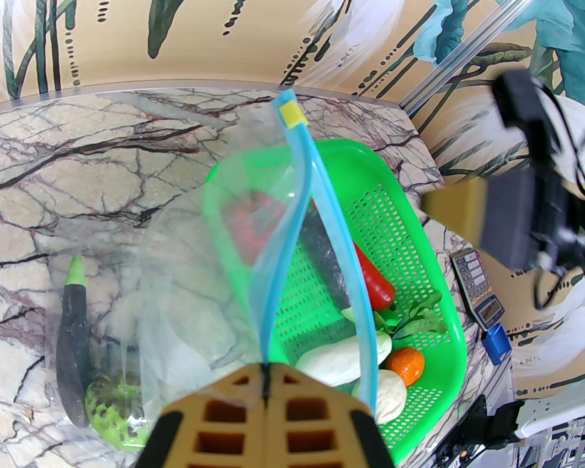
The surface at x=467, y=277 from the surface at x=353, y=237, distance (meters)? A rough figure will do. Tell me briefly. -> Around 0.31 m, point to point.
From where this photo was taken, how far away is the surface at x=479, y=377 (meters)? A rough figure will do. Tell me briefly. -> Looks like 0.46 m.
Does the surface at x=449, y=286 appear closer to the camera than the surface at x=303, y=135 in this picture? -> nope
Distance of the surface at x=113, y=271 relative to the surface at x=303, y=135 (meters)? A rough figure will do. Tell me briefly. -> Just about 0.25 m.
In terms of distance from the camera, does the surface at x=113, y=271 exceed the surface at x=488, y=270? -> nope
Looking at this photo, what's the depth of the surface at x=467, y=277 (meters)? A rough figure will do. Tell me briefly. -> Depth: 0.52 m.
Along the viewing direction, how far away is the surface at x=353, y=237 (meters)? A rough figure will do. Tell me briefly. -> Somewhere near 0.44 m.
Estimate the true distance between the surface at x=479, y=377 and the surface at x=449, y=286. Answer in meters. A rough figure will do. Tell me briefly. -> ~0.23 m
